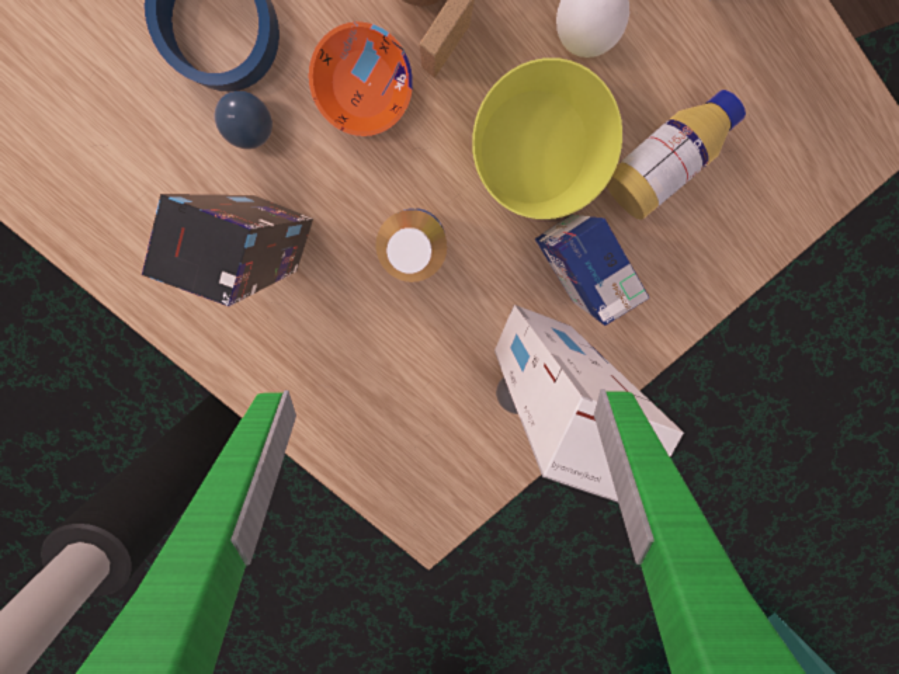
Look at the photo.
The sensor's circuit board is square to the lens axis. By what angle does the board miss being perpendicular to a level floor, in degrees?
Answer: 74
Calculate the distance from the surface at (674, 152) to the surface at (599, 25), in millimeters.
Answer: 109
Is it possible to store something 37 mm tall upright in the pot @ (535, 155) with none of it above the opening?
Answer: yep
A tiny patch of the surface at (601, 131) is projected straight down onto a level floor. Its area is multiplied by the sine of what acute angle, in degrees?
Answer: 12
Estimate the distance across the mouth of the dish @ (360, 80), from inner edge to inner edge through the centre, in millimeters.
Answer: 76
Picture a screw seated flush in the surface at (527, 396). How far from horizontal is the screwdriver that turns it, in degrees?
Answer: 0
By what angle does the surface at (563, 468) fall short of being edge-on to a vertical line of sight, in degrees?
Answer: 90
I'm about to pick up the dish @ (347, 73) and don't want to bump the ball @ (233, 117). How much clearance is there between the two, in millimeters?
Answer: 36
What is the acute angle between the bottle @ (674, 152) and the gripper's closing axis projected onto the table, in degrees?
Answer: 41
